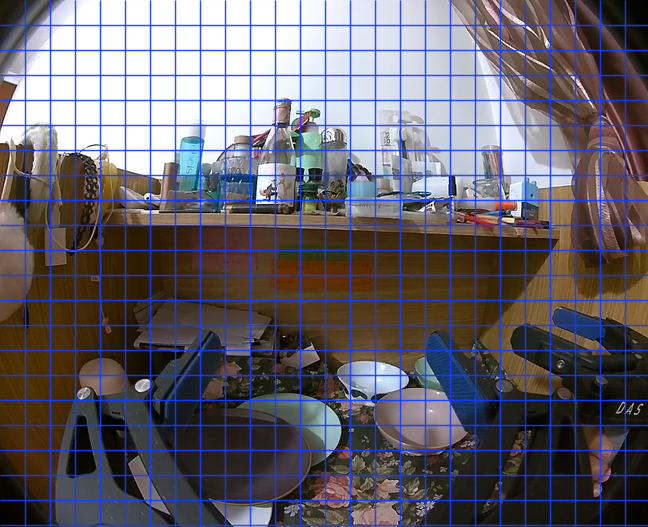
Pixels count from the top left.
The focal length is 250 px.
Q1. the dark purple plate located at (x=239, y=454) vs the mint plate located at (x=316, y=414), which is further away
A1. The mint plate.

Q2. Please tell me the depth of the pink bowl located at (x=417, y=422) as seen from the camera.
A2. Approx. 0.341 metres.

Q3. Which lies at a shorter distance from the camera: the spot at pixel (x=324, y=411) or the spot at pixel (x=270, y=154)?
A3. The spot at pixel (x=270, y=154).

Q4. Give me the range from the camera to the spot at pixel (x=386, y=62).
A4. Approx. 0.453 metres.

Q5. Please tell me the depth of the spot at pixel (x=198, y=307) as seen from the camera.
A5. Approx. 0.461 metres.

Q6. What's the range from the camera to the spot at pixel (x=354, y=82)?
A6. Approx. 0.461 metres.

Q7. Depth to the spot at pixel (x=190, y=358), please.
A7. Approx. 0.078 metres.

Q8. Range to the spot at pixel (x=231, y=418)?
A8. Approx. 0.335 metres.

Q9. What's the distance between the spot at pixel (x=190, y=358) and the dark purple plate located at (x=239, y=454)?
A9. Approx. 0.316 metres.

